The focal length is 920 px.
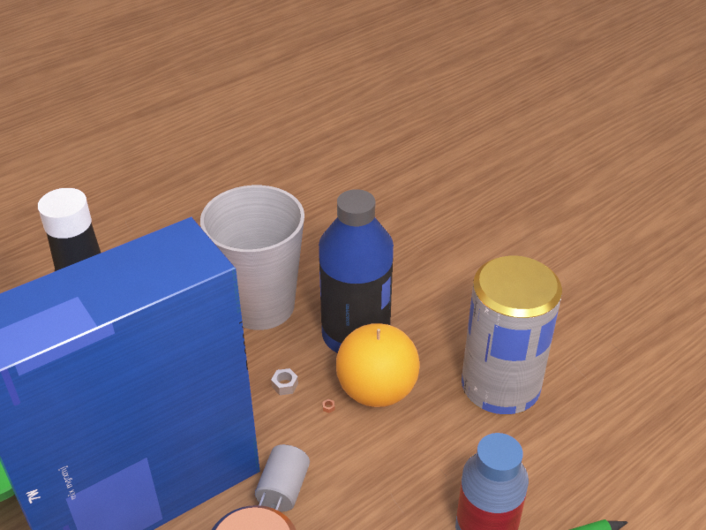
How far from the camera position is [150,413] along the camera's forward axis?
23.45 inches

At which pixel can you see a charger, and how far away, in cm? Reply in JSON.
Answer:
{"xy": [282, 478], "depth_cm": 67.2}

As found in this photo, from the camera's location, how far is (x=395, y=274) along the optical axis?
34.33 inches

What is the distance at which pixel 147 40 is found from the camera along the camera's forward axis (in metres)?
1.197

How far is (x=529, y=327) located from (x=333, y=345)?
0.630ft

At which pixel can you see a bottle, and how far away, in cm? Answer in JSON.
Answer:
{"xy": [492, 486], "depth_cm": 60.9}

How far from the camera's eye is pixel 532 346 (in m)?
0.691

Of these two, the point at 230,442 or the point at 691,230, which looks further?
the point at 691,230

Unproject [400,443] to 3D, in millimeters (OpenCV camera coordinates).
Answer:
(37, 142, 729)

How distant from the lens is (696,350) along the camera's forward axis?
2.629 ft

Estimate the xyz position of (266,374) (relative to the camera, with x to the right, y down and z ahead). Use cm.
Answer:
(-7.3, 9.3, 78.1)

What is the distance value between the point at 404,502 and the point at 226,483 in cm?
13.5

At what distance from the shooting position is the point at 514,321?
2.201ft

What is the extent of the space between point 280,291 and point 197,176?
25.1 cm

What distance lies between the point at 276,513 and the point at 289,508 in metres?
0.150

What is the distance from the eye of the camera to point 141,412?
590 mm

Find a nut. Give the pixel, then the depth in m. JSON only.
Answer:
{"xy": [282, 376], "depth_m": 0.774}

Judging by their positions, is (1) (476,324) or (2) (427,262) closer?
(1) (476,324)

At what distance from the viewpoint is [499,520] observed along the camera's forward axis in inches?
24.61

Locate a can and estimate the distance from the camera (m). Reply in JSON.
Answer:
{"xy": [509, 334], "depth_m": 0.681}

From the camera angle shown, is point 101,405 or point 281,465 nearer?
point 101,405
